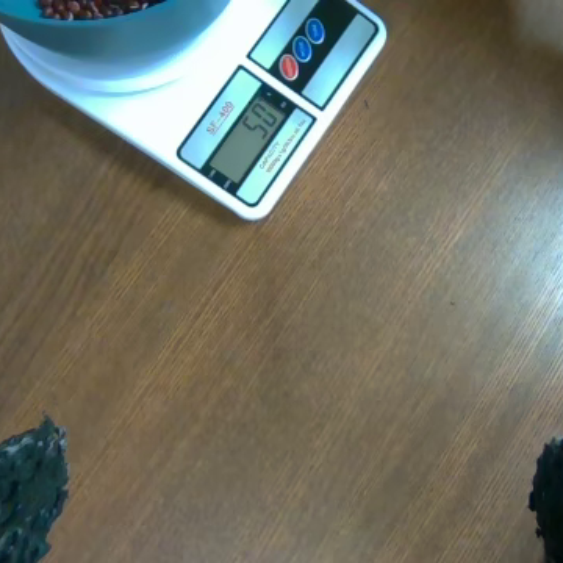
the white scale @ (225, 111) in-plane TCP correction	4.9 centimeters left and 3.1 centimeters up
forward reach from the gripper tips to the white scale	24.2 centimeters
